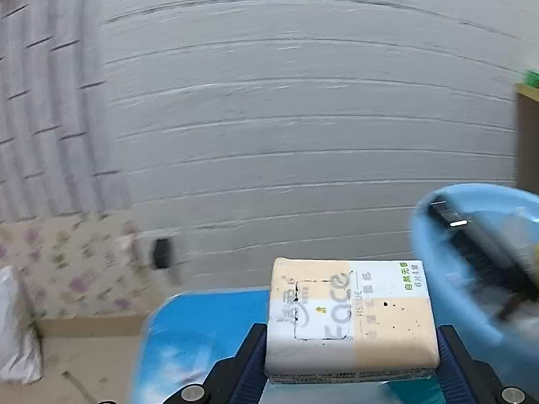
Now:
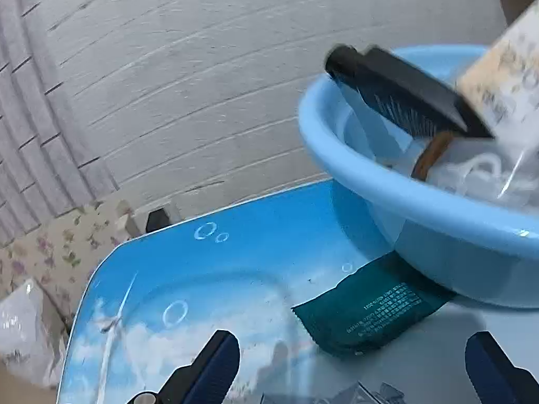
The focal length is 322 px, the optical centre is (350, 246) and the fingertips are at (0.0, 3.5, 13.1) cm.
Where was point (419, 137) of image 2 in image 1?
[489, 282]
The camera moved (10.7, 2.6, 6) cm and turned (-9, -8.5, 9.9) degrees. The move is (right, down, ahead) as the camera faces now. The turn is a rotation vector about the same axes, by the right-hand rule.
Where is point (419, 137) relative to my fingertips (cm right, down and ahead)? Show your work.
Match in image 1: (489, 282)
Lens distortion: too large to triangulate
Depth by eye ≈ 15.7 cm
Right of the camera ≈ 3.6 cm
Down from the camera ≈ -5.7 cm
From the fingertips = (right, down, depth) - fingertips = (3.6, -5.7, 15.7) - (0.0, 3.5, 13.1) = (3.6, -9.2, 2.6) cm
Is that point where the fingertips would close? no
